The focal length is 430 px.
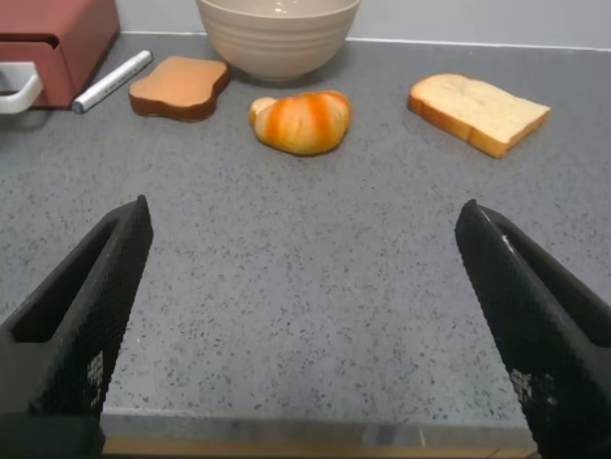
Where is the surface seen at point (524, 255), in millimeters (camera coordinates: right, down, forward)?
(51, 6, 103)

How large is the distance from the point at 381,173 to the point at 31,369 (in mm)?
377

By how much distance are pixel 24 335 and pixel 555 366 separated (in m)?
0.099

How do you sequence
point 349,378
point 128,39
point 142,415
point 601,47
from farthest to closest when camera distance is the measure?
point 601,47 > point 128,39 > point 349,378 > point 142,415

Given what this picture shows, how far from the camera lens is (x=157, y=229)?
1.121 feet

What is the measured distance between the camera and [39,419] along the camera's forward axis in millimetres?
57

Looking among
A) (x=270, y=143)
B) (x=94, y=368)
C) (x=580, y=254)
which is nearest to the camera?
(x=94, y=368)

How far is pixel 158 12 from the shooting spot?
0.605m

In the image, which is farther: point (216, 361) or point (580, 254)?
point (580, 254)

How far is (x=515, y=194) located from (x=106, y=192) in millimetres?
374

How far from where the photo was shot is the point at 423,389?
0.862ft

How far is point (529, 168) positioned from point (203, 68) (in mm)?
375

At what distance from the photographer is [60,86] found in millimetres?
439

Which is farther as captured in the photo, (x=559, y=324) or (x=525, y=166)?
(x=525, y=166)

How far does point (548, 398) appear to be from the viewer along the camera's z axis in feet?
0.277

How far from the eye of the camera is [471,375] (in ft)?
0.890

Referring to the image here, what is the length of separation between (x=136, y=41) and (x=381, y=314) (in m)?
0.545

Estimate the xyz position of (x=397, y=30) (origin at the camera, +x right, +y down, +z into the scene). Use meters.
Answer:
(0.136, -0.297, 0.647)

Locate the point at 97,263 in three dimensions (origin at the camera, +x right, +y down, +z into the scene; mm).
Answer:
(-47, 8, 91)

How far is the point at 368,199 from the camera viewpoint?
0.386m

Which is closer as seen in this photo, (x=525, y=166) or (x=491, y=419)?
(x=491, y=419)

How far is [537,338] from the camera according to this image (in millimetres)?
88

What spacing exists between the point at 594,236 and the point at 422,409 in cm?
23.3
